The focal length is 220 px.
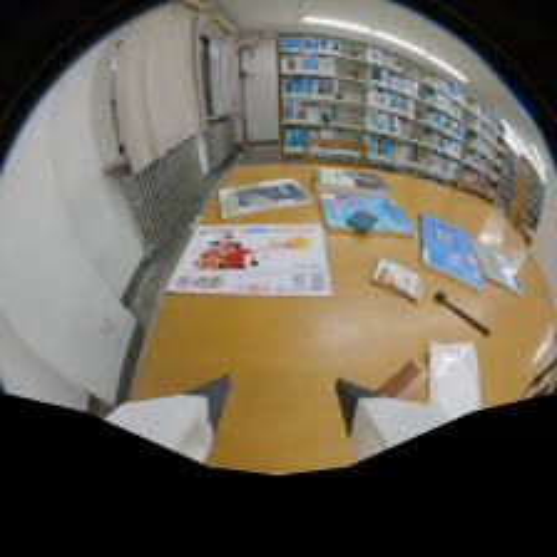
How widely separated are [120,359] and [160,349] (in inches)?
39.35

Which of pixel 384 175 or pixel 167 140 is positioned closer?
pixel 384 175

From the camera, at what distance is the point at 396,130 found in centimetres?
171.0

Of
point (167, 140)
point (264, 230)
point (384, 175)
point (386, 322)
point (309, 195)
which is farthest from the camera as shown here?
point (167, 140)

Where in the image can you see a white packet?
[453,374]

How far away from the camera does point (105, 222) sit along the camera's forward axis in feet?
3.40

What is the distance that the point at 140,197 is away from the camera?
1.22 meters

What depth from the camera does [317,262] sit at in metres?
0.44

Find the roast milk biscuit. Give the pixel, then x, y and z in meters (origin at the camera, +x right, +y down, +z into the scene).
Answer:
(396,279), at (0.235, -0.001, 0.389)

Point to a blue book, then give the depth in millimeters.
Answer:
[448, 247], 457 millimeters

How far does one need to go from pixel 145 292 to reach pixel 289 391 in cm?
156.6

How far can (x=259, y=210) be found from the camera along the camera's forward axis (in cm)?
58.3

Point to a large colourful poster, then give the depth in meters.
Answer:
(252, 259), 0.451 meters

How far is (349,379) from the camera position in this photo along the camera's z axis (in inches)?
10.91

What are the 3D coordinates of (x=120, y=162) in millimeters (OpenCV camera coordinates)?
(-992, -737, 923)

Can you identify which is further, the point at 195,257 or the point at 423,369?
the point at 195,257

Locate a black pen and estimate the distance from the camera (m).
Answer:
[461,312], 0.325 m

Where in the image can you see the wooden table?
(287, 349)

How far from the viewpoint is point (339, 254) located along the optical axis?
1.496 feet

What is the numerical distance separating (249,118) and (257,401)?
468.2 centimetres

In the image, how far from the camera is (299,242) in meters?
0.49

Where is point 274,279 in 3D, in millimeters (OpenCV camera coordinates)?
(-7, -1, 412)

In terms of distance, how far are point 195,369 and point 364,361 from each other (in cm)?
25.6
